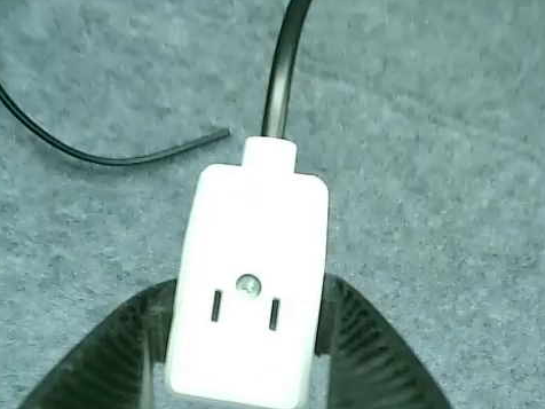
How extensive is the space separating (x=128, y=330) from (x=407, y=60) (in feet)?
0.64

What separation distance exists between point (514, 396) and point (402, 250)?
0.11 meters

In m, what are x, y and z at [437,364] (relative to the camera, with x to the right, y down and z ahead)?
(0.088, 0.085, 0.280)

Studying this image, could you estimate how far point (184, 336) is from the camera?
0.11m

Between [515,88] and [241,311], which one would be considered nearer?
[241,311]

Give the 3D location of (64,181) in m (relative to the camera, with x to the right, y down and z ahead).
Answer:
(-0.091, -0.010, 0.225)

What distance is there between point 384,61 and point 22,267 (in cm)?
19.1

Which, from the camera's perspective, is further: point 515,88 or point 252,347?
point 515,88

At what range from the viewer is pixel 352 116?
0.24 metres

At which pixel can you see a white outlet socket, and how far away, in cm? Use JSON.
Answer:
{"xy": [251, 249], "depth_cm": 11.2}

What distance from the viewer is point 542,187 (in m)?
0.27

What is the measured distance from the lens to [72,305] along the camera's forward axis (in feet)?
0.77

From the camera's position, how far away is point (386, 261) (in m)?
0.26

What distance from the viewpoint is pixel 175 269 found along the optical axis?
24.2 centimetres

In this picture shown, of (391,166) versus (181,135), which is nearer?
(181,135)

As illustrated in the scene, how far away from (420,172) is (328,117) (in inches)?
2.18

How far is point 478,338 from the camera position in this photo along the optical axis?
0.28 metres

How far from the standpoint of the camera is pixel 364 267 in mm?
260
